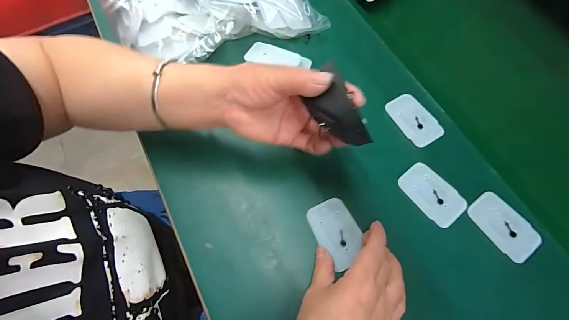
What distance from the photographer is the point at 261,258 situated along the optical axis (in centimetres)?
31.0

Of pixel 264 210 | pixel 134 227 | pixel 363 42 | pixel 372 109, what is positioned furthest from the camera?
pixel 363 42

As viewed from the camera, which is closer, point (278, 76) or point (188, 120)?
point (278, 76)

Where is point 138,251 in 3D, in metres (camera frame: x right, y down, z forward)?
(-0.122, 0.077, 0.253)

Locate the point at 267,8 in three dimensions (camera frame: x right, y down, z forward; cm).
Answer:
(-2.3, -20.0, 39.4)

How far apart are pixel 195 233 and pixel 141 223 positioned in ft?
0.20

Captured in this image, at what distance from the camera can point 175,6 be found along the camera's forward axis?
15.52 inches

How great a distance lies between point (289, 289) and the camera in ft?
0.97

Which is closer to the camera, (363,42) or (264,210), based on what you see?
(264,210)

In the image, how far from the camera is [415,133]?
36.1cm

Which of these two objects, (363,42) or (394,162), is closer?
(394,162)

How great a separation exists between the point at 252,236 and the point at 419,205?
7.34 inches

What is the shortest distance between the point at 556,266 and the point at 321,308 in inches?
9.97

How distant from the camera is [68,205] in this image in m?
0.22

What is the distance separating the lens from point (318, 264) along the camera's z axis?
11.39 inches

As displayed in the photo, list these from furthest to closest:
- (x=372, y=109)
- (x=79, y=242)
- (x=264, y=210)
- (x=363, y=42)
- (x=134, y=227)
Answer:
(x=363, y=42) > (x=372, y=109) > (x=264, y=210) > (x=134, y=227) > (x=79, y=242)

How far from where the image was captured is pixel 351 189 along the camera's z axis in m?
0.35

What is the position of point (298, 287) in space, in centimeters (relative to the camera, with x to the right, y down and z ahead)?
(1.4, 12.6, 29.5)

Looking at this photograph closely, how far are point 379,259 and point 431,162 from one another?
0.486ft

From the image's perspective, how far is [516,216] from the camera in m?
0.32

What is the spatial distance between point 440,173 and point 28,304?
37.8 cm

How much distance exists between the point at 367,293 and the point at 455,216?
6.02 inches

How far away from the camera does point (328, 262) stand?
0.29m
